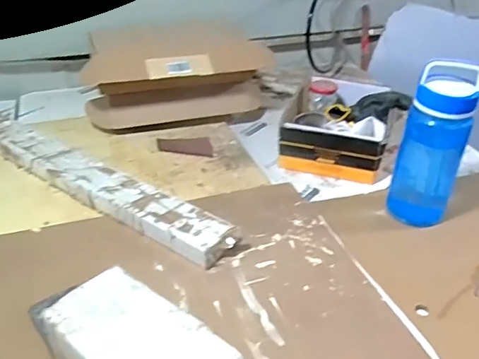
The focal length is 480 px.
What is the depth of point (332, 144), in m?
1.04
